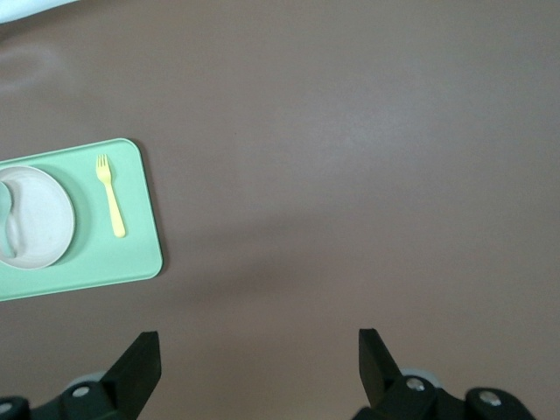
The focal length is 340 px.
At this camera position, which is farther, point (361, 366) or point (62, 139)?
point (62, 139)

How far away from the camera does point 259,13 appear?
1.880 ft

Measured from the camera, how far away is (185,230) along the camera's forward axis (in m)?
0.631

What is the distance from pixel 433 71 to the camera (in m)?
0.560

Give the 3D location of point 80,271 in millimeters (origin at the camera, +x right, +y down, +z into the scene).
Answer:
(-393, 118, 657)

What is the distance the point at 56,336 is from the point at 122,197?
0.328m

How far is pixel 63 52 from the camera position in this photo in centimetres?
61.1

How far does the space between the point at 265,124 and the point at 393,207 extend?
0.267m

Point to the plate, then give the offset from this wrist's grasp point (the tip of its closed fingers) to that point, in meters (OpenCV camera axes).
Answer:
[39,223], offset (-0.458, -0.036, 0.484)

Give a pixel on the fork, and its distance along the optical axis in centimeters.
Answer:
(110,197), 63.3 centimeters

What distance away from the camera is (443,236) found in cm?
59.1

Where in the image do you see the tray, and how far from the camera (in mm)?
[132,263], 645 mm

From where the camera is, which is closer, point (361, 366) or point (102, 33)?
point (361, 366)

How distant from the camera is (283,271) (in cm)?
62.5

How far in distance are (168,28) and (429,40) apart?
1.462 feet

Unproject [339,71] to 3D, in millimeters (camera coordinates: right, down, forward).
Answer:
(98, -238, 573)

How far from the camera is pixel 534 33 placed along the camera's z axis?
0.540m

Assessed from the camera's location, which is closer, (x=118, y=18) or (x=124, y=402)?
(x=124, y=402)

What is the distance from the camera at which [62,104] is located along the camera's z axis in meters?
0.623

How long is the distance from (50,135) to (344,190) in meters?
0.558
